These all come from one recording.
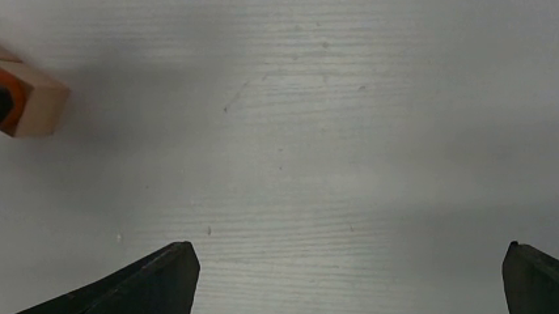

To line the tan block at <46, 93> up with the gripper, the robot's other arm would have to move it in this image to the right.
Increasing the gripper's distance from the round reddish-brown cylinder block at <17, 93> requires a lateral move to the right.
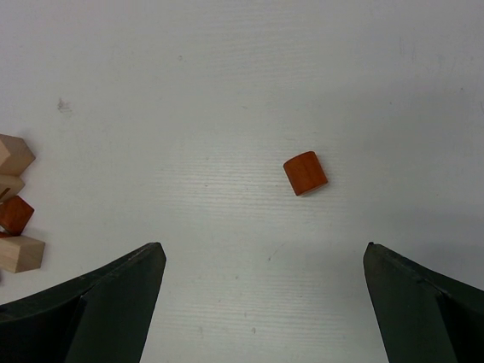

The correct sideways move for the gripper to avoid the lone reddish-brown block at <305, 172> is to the left.
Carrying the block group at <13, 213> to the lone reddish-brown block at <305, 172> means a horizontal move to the right in the frame.
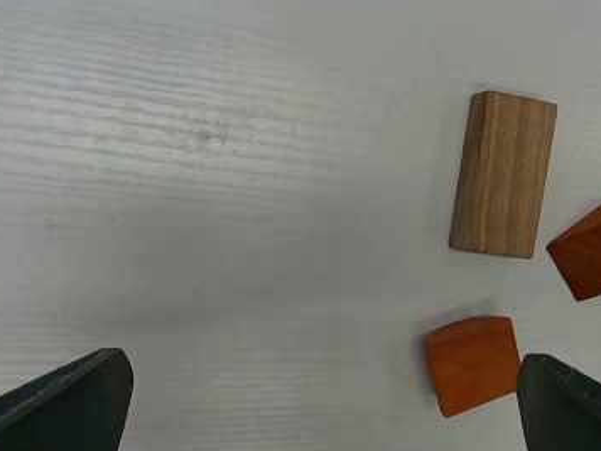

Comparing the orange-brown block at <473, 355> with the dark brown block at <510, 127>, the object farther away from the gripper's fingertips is the dark brown block.
